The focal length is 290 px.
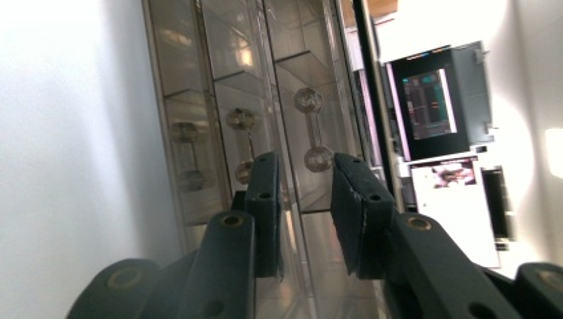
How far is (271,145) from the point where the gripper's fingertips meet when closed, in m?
0.02

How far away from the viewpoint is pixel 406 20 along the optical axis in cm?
238.4

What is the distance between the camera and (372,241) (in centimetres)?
7.6

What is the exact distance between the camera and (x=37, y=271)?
0.327ft

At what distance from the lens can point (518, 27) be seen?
229.2 centimetres

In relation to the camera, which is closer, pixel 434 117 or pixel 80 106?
pixel 80 106

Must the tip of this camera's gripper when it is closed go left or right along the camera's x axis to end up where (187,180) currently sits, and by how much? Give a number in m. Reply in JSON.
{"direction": "left", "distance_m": 0.059}

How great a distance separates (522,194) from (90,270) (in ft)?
10.79

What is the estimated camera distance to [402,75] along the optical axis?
147.0 centimetres

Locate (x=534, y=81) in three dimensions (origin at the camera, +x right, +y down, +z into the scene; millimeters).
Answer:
(2085, -637, 2358)

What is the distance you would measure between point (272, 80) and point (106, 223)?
9.5 cm

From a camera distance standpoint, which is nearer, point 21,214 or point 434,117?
point 21,214

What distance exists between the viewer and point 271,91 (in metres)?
0.12

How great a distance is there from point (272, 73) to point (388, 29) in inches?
105.59

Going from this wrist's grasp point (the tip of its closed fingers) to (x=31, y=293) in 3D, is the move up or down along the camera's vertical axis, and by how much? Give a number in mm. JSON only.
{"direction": "down", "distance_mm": 39}

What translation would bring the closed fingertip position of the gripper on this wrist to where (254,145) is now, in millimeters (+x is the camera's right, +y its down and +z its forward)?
(-21, -13, 16)

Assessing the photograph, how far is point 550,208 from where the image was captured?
8.189 ft

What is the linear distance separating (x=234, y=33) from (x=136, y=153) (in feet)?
0.25

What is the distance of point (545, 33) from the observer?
2223 mm

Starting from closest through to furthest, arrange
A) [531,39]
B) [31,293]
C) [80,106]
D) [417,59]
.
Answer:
[31,293] < [80,106] < [417,59] < [531,39]

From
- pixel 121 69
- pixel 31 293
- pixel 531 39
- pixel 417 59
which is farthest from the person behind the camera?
pixel 531 39

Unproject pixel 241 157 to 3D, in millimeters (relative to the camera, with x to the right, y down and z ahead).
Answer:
(-19, -1, 135)

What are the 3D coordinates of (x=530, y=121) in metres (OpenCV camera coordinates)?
(2.103, -0.316, 2.414)

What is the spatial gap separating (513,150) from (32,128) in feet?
10.45

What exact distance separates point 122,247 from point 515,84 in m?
3.10

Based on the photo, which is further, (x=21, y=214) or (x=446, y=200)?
(x=446, y=200)

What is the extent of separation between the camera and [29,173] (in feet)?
0.34
